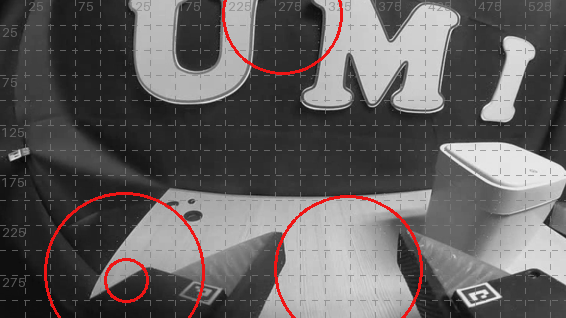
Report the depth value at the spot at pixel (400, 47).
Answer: 17.0 inches from the camera.
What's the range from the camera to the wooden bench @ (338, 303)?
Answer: Looks like 14.7 inches.
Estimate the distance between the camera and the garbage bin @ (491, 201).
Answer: 9.1 inches from the camera.
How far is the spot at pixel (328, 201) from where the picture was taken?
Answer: Around 27.4 inches.
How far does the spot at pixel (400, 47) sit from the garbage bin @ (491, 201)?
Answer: Best guess: 15.8 inches.
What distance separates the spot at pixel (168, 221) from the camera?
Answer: I'd estimate 24.1 inches.
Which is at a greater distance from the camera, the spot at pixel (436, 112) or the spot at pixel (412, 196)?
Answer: That would be the spot at pixel (412, 196).
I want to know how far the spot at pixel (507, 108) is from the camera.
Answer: Approximately 18.5 inches.
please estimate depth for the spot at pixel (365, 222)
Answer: Roughly 23.4 inches.
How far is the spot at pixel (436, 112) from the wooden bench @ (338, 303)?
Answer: My estimate is 20.9 inches.
